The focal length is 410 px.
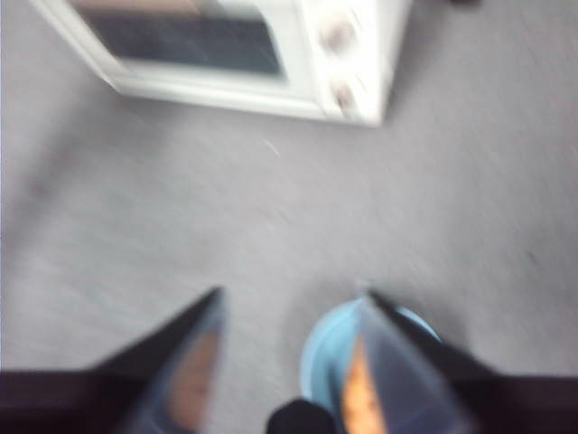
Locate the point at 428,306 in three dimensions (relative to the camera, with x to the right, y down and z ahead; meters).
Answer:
(0.127, 0.087, 0.393)

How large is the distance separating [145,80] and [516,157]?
17.54 inches

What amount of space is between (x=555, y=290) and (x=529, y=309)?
0.101 feet

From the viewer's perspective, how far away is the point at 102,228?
497 mm

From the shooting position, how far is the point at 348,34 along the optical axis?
0.34 metres

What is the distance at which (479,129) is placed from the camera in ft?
1.51

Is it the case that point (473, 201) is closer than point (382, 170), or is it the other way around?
point (473, 201)

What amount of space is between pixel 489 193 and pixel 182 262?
339 millimetres

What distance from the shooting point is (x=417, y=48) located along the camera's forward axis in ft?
1.70

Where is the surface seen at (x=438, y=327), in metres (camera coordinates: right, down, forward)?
(0.133, 0.105, 0.384)

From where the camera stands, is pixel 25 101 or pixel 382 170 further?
pixel 25 101

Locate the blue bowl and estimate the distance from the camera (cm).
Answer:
(327, 345), 36.3 cm

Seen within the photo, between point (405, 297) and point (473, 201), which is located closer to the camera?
point (405, 297)

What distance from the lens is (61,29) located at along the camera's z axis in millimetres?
460

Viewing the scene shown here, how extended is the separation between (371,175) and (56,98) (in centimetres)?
47.9

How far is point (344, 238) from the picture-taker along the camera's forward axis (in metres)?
0.44

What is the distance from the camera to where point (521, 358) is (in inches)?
14.22

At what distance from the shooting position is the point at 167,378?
3.13 inches
